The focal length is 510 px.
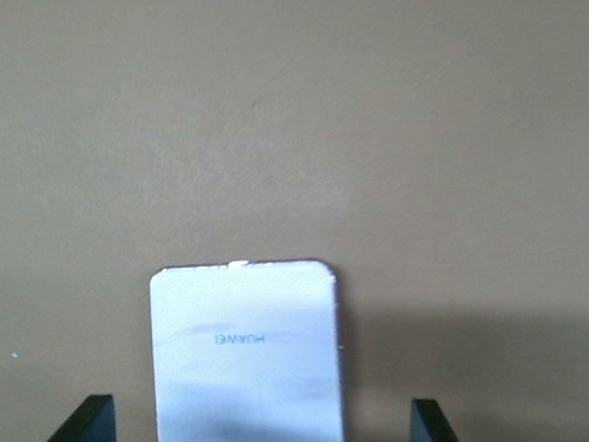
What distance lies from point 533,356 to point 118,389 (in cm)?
17.3

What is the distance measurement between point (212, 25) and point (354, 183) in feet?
0.304

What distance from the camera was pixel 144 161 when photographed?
0.719 feet

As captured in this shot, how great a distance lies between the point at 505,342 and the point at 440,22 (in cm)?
13.4

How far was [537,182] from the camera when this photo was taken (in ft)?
0.658

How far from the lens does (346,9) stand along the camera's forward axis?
21.3 centimetres

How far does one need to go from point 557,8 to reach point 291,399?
190mm

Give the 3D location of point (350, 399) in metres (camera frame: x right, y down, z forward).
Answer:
(0.023, 0.074, 0.206)

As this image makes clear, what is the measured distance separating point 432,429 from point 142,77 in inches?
7.14

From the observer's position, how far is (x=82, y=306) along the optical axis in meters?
0.219

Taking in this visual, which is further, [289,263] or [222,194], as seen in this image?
[222,194]

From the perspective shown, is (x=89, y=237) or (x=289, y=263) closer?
(x=289, y=263)

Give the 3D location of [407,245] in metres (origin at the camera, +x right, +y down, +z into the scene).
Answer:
(0.046, 0.010, 0.205)

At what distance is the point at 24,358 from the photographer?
0.221 meters

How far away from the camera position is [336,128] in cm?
21.1

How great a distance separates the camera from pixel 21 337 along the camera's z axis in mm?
221

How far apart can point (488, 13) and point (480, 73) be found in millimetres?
25

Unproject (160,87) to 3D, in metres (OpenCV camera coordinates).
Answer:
(-0.058, -0.058, 0.220)

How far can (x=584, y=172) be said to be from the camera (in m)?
0.199

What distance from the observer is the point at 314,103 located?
21.3 cm

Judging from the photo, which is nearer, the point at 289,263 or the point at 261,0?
the point at 289,263
